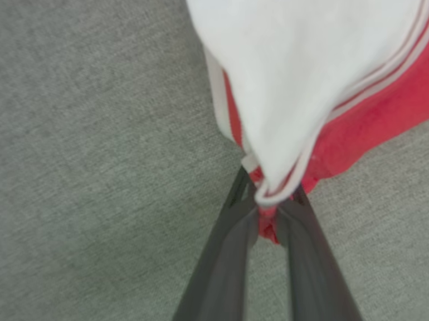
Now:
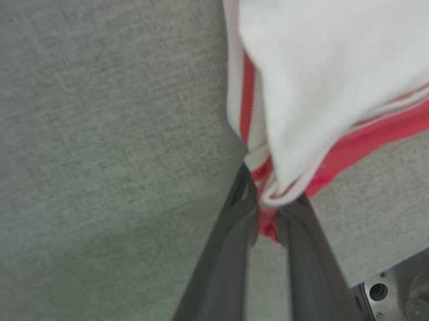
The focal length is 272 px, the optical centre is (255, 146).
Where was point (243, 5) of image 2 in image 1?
moved
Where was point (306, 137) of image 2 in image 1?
moved
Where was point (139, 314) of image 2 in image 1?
out of view
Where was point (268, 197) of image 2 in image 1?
moved
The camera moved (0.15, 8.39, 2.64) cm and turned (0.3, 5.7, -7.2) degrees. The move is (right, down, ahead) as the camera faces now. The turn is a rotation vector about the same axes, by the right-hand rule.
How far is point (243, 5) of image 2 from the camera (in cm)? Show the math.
Match in image 1: it moved, so can't triangulate
Estimated depth ≈ 8.6 cm
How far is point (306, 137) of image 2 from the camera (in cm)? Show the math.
Match in image 1: it moved, so can't triangulate
Estimated depth ≈ 8.9 cm
